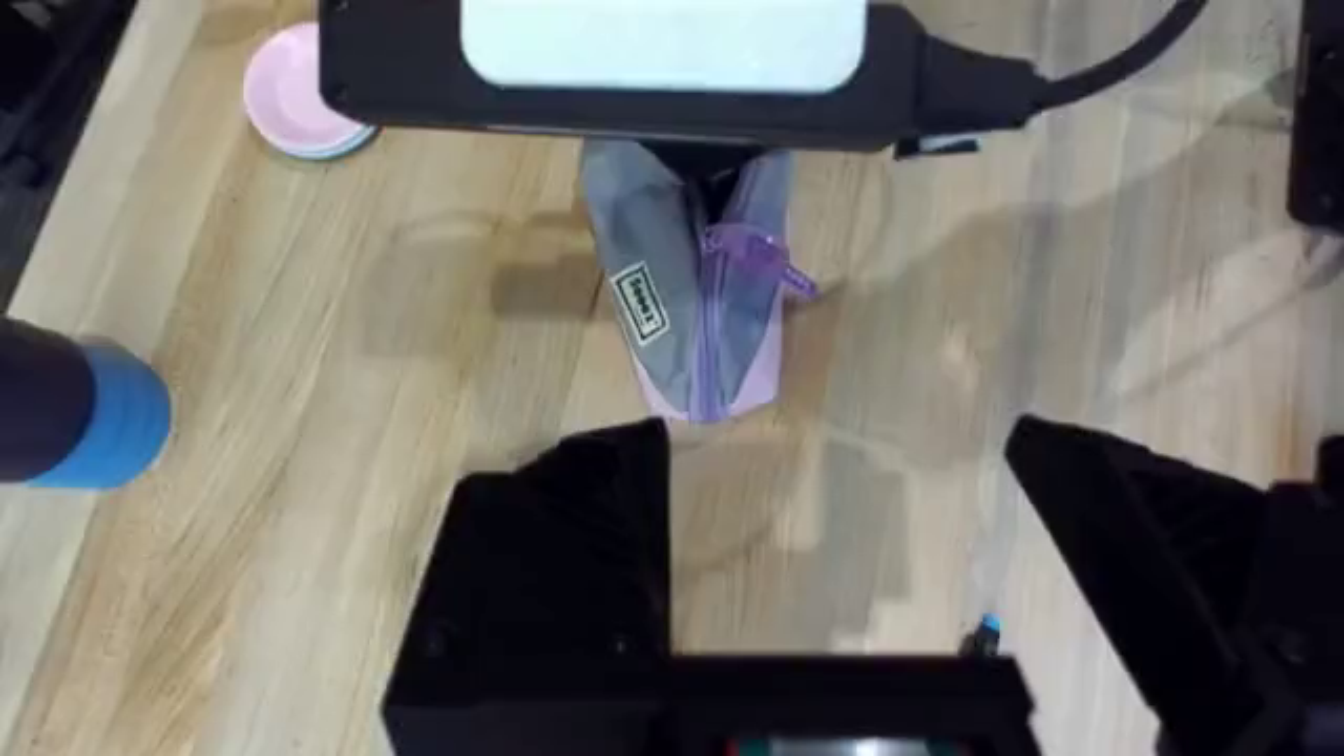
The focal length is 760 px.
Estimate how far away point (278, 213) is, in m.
0.439
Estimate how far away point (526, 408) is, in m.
0.420
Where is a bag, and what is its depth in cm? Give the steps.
Pixel: (702, 274)
Endpoints: (614, 288), (787, 255)
Size in pixels = sqrt((787 - 614)**2 + (288 - 255)**2) = 176 px
Real size ~ 8.8 cm
Depth = focal length * real size / size in pixels = 760 * 8.8 / 176 = 38.0 cm
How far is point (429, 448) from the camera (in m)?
0.415
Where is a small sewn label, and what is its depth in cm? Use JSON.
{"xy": [633, 282], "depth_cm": 37.5}
